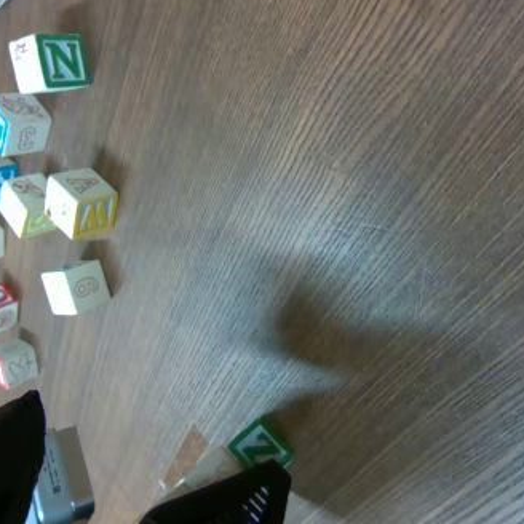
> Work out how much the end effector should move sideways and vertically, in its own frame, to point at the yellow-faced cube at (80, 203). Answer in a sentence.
The in-plane displacement from the gripper axis to the yellow-faced cube at (80, 203) amounts to 12.7 cm to the left and 3.8 cm down.
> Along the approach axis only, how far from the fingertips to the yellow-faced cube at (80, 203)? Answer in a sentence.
The remaining forward travel before the fingers are even with the yellow-faced cube at (80, 203) is 21.2 cm.
